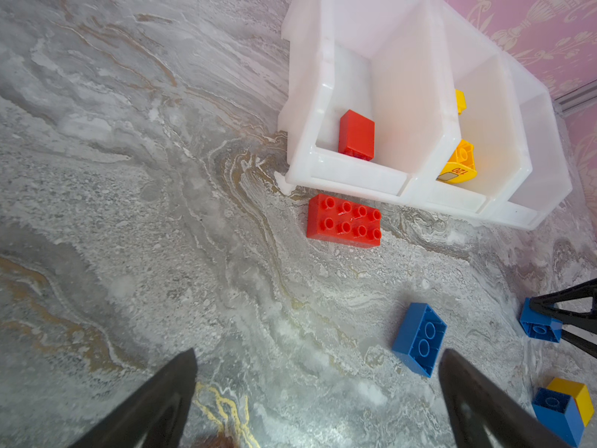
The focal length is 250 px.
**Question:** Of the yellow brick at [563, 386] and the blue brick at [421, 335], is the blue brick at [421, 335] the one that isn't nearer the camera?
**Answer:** No

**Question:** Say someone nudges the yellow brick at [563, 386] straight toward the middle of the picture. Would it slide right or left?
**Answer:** Left

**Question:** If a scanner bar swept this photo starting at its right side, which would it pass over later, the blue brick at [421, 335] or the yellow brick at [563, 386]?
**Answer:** The blue brick

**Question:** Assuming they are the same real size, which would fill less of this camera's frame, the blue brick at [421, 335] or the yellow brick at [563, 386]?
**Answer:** The yellow brick

